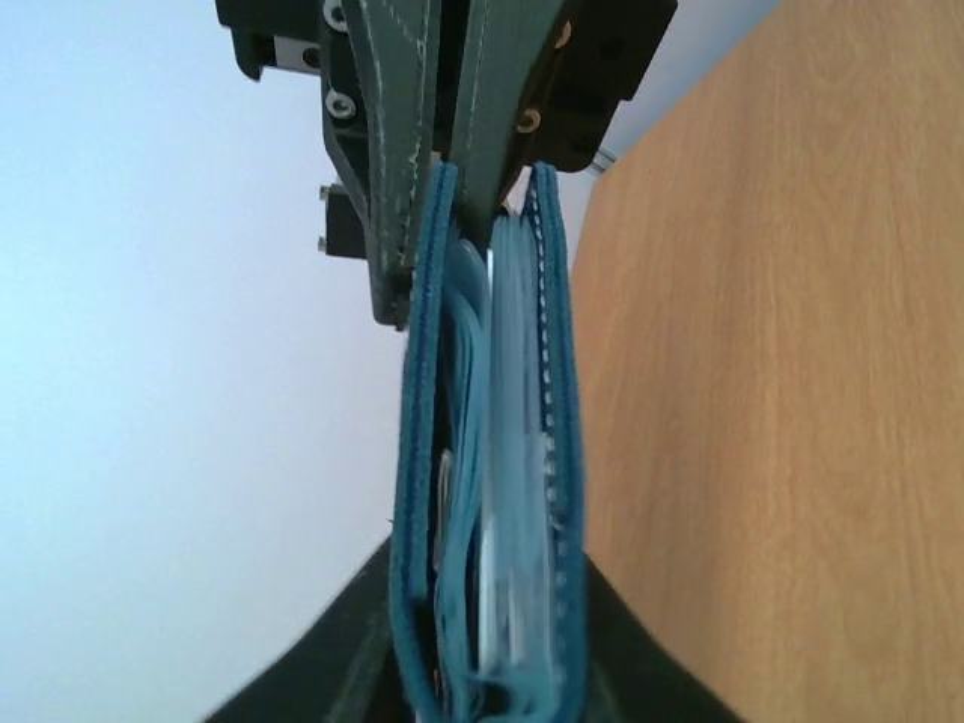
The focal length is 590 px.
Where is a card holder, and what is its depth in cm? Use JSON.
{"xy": [487, 613], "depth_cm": 6.2}
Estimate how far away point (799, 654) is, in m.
0.27
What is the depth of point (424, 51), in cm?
9.1
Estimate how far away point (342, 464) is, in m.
0.55
